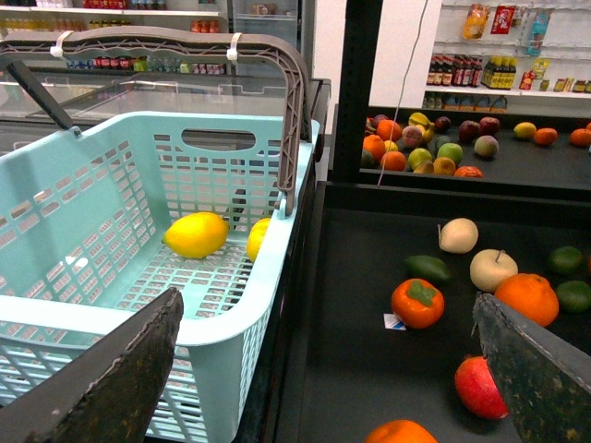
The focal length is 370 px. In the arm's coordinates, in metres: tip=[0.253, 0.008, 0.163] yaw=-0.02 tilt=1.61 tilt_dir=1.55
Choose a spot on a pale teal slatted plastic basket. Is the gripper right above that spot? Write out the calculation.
Pale teal slatted plastic basket: pixel (274, 275)
Spot straight below the gripper: below the picture
Gap right in the picture ≈ -0.018 m
Gap up in the picture ≈ 0.100 m
Picture right, in the arm's axes = (cos(yaw), sin(yaw)) = (cos(-0.02), sin(-0.02)) = (1.000, -0.020)
Picture up, in the arm's axes = (-sin(yaw), cos(yaw)) = (0.020, 1.000)
Move = gap right × picture right + gap up × picture up = -0.018 × (1.000, -0.020) + 0.100 × (0.020, 1.000) = (-0.016, 0.100) m
New position = tip + move = (0.253, 0.008) + (-0.016, 0.100) = (0.237, 0.108) m
Length of the move = √((-0.016)² + 0.100²) = 0.101 m
Lined up (within 0.02 m)? 0.101 ≥ 0.02, so no
